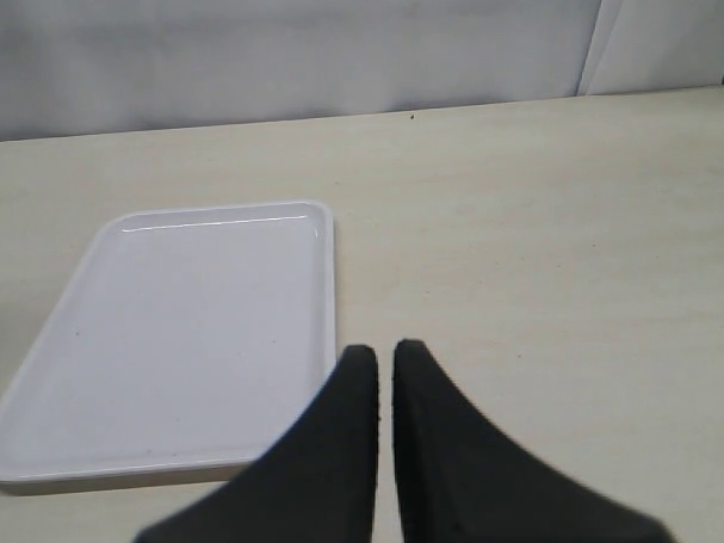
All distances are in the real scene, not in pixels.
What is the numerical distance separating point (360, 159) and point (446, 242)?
0.586 ft

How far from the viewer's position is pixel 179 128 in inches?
28.31

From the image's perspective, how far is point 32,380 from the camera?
1.251 feet

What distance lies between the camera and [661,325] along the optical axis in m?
0.398

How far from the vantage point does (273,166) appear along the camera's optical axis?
618mm

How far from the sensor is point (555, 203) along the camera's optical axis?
0.531 m

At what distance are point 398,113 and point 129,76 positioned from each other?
1.049ft

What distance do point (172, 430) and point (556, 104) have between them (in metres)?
0.588

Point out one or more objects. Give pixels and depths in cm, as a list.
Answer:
- tray (184, 332): 41.4 cm

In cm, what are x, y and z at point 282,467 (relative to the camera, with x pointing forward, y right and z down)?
(7.2, -1.0, 2.3)

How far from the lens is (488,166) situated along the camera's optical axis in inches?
23.41

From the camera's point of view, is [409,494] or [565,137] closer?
[409,494]

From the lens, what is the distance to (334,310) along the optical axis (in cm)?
41.2

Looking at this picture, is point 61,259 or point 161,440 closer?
point 161,440

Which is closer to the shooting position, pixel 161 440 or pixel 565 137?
pixel 161 440

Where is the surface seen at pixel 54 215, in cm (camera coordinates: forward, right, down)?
(55.6, -29.0, -5.3)

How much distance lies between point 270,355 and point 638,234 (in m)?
0.314

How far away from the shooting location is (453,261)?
46.5 cm
